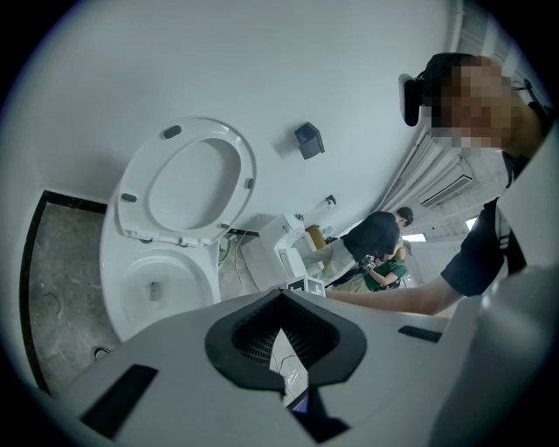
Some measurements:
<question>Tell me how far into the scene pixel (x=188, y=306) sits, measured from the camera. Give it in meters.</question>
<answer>Measured from the camera, pixel (x=188, y=306) is 0.424 m away.</answer>
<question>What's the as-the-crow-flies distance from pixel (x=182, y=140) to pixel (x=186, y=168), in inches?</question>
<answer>Pixel (x=186, y=168) lies at a distance from pixel (x=182, y=140) of about 3.2 in.</answer>
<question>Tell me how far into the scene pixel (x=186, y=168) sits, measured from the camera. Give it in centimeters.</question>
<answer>The range from the camera to pixel (x=186, y=168) is 29.3 cm.</answer>
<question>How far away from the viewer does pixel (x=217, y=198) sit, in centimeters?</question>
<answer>In camera coordinates, pixel (x=217, y=198) has a depth of 41.6 cm.</answer>
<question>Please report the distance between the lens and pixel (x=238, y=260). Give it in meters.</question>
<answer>The camera sees pixel (x=238, y=260) at a depth of 1.301 m.</answer>
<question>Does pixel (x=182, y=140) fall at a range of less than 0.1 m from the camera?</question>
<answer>No</answer>
